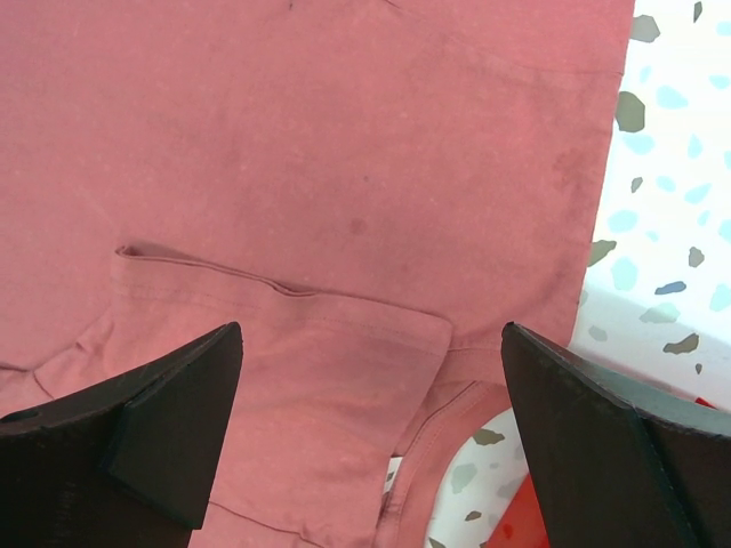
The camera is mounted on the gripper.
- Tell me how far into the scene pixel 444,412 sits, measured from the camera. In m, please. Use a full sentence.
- As far as I can tell, pixel 444,412 is 0.257 m from the camera.
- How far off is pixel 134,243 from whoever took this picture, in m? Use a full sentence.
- The z-distance from the camera to pixel 134,243 is 0.241 m.
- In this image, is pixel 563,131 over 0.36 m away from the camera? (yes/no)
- No
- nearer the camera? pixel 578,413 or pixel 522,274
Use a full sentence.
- Pixel 578,413 and pixel 522,274 differ in depth, and the closer of them is pixel 578,413.
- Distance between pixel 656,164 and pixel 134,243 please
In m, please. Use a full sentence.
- In the real scene, pixel 656,164 and pixel 134,243 are separated by 0.276 m, point to point.
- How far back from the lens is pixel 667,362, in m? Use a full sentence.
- The scene depth at pixel 667,362 is 0.247 m.
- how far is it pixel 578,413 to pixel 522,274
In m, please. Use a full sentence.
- The direct distance between pixel 578,413 and pixel 522,274 works out to 0.153 m.
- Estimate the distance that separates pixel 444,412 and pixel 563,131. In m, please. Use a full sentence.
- The segment joining pixel 444,412 and pixel 563,131 has a length of 0.163 m.
